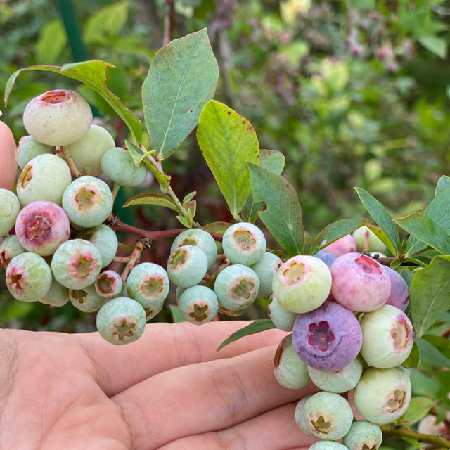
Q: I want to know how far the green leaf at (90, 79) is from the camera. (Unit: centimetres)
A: 19.2 cm
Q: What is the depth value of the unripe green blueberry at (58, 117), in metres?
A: 0.193 m
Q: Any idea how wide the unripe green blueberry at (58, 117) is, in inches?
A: 0.6 in
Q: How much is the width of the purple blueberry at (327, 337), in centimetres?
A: 1.6 cm
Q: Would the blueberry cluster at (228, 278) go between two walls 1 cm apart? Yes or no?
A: No
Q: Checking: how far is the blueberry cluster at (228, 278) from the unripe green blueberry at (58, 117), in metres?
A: 0.055 m
